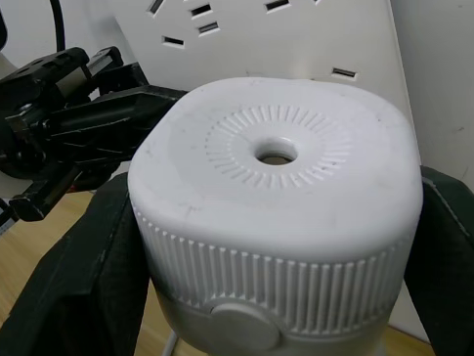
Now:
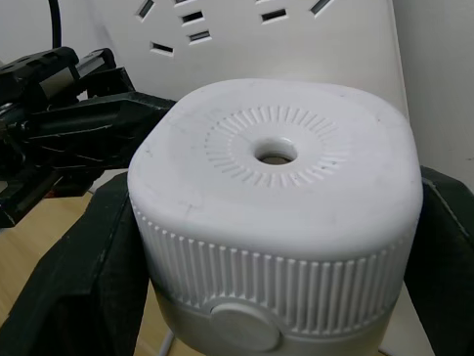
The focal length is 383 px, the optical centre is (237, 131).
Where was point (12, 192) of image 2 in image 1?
[38, 187]
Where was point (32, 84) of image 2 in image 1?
[49, 85]
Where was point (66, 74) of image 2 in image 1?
[79, 74]
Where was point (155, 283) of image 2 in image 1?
on the gripper
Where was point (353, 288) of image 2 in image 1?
on the gripper
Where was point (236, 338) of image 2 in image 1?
on the gripper
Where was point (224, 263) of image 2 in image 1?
on the gripper
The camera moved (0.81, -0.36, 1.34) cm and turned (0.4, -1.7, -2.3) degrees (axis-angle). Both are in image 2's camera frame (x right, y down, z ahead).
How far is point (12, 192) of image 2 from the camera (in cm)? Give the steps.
Same point in image 1: (38, 187)
Lens distortion: small
With the camera's turn undone = (38, 187) rotated by (-0.4, 1.7, 2.3) degrees = (50, 181)
Disparity in x = 50 - 12 = 38 px
Pixels from centre = 50 - 237 = -187 px
Depth = (focal length * move right - pixels from centre * move ahead) / disparity = (383 * 0.81 - (-187) * 1.34) / 38 = (310.23 - (-250.58)) / 38 = 560.81 / 38 = 14.8 cm
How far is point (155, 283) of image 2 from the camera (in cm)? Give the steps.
Same point in image 1: it moves with the camera, so can't triangulate
Depth by eye ~ 7.7 cm
